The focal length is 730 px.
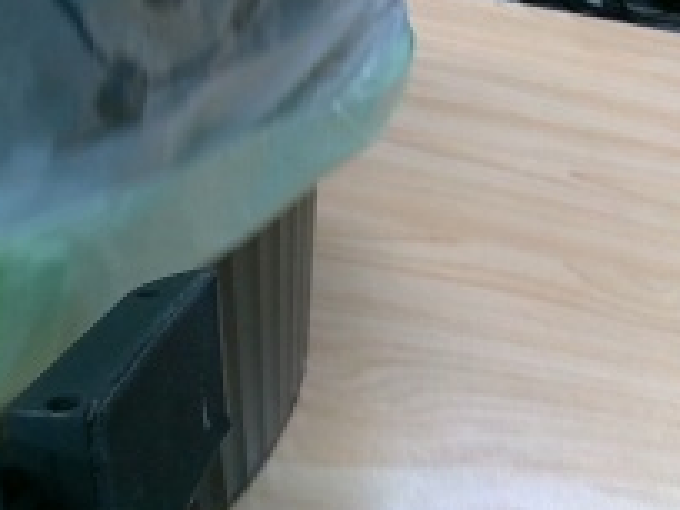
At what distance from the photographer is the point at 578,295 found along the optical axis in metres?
0.264

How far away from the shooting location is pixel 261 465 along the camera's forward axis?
0.212m

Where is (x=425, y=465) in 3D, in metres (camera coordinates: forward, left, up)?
(0.213, -0.026, -0.062)

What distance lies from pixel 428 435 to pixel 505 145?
0.165 metres

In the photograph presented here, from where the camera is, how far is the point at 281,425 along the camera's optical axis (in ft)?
0.721

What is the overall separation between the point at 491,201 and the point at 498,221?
0.53 inches

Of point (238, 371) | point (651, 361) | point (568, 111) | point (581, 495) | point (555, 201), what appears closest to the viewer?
point (238, 371)

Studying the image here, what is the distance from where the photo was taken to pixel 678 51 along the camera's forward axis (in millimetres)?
410

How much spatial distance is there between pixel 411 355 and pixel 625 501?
0.081m

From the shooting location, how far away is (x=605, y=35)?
424mm

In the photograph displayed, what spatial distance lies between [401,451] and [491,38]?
280 mm

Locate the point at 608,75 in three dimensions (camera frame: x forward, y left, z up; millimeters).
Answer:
(388, -148, 100)

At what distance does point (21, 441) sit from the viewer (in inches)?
2.55

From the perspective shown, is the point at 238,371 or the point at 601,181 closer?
the point at 238,371

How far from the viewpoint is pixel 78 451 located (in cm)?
6.4

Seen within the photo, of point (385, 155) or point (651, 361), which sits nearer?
point (651, 361)

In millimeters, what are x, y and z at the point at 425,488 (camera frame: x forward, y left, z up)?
(207, -25, -68)

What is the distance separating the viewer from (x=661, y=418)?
224 mm

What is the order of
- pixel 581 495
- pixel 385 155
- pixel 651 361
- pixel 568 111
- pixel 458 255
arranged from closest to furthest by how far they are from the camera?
pixel 581 495 < pixel 651 361 < pixel 458 255 < pixel 385 155 < pixel 568 111

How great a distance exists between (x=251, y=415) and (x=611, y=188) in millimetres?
199

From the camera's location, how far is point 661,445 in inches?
8.52

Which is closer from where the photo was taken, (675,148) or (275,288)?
(275,288)

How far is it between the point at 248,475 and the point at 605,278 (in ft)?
0.499
